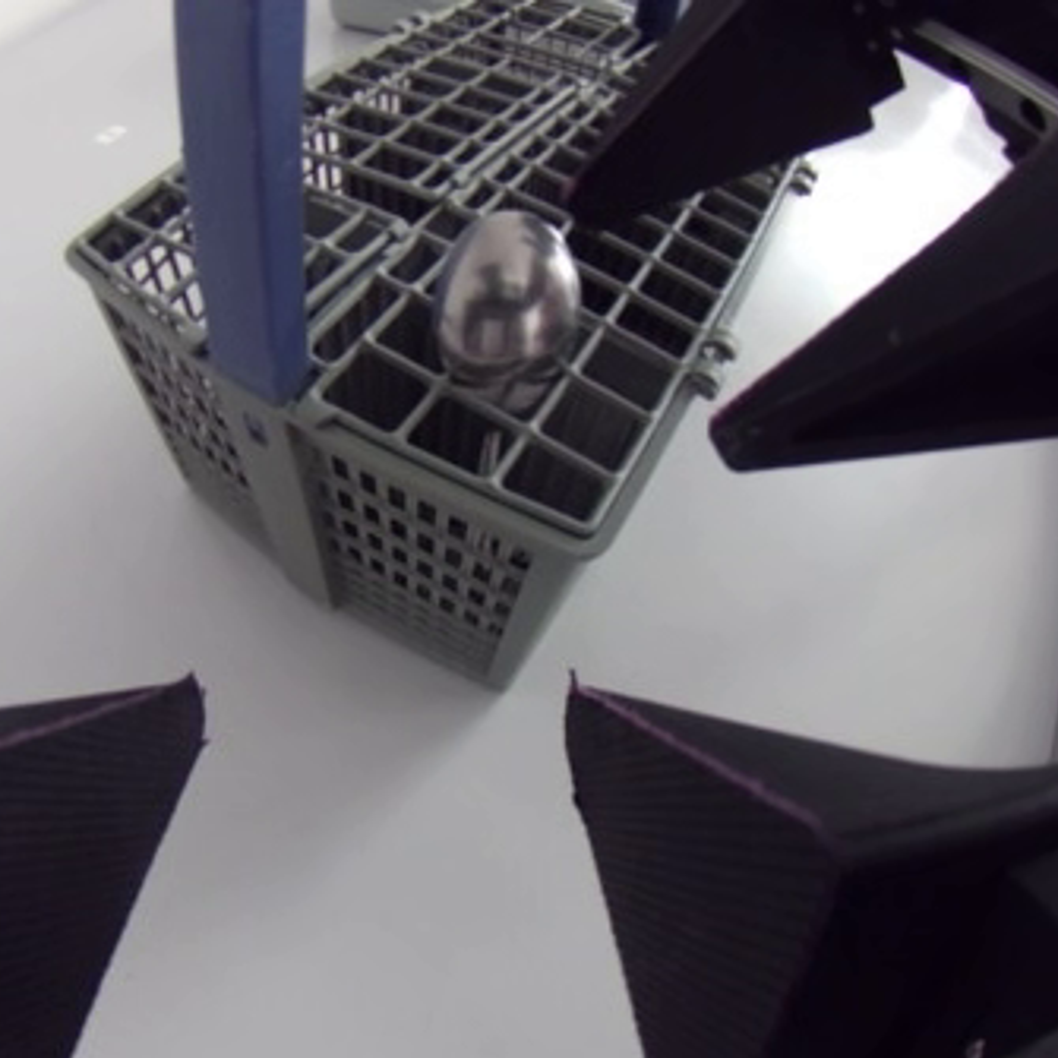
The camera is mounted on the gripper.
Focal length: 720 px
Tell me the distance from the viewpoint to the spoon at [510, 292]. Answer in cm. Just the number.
12.0
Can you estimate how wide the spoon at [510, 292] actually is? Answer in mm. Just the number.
25
